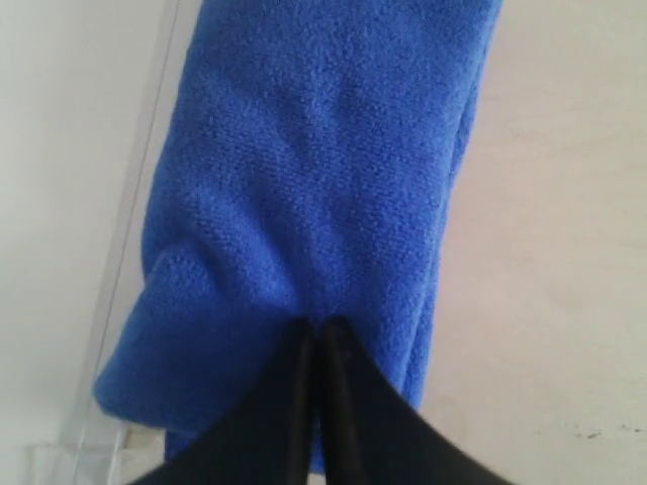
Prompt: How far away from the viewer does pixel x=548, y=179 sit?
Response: 15.9 centimetres.

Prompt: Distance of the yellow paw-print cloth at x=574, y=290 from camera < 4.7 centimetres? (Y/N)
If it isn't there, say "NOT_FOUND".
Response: NOT_FOUND

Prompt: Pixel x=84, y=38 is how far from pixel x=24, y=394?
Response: 10.6 centimetres.

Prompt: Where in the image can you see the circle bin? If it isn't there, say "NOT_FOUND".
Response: NOT_FOUND

